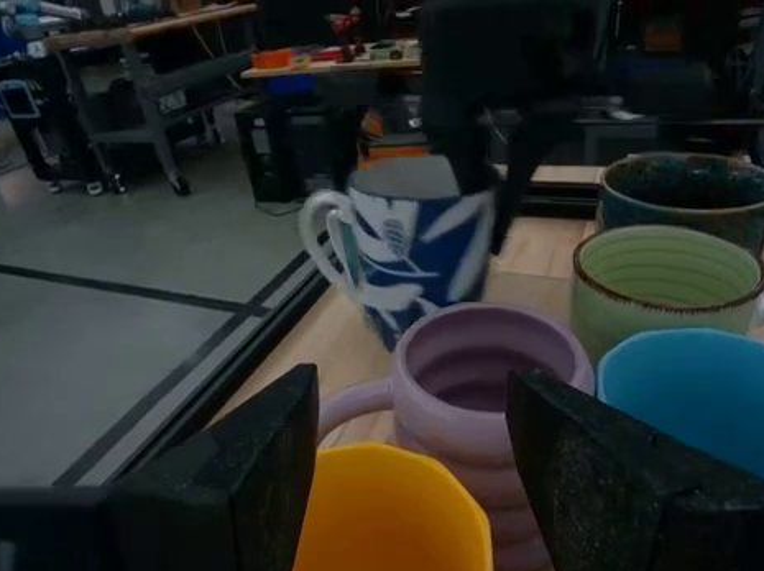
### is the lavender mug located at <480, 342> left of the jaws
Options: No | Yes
No

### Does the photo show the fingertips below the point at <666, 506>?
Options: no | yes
no

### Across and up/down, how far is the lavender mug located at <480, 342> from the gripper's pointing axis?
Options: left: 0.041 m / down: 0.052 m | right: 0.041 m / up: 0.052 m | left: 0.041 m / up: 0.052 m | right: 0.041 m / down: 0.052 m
right: 0.041 m / down: 0.052 m

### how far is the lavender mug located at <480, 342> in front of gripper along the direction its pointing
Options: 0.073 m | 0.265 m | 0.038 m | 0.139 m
0.139 m

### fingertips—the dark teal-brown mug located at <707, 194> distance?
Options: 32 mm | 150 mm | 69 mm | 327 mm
327 mm

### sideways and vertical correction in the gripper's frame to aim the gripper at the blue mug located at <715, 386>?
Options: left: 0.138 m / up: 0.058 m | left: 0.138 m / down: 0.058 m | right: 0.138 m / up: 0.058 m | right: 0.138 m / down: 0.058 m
right: 0.138 m / down: 0.058 m

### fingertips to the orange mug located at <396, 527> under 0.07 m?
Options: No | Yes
No

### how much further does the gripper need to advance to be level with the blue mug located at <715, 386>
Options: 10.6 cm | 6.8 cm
10.6 cm

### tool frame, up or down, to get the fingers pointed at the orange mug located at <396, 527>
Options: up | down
down

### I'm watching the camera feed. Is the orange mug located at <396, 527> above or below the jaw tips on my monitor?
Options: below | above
below

